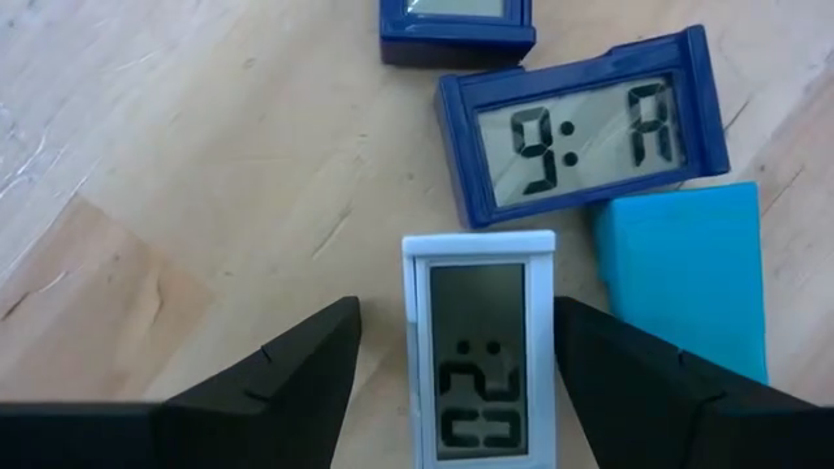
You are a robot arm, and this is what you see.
Rotating the image by a full turn, which half holds the blue clock at 589,130, right or left?
right
If the photo is cropped starting at the lower edge, would the blue clock at 589,130 be removed before the teal block at 675,239?
no
Nudging the teal block at 675,239 sideways with fingers on its left side in the camera's view: away from the gripper or toward the gripper?
away from the gripper
Calling sorted(objects, key=lambda o: o.y) on pixel coordinates with y pointing down, which is last, the teal block at 675,239 or the blue clock at 589,130?
the teal block
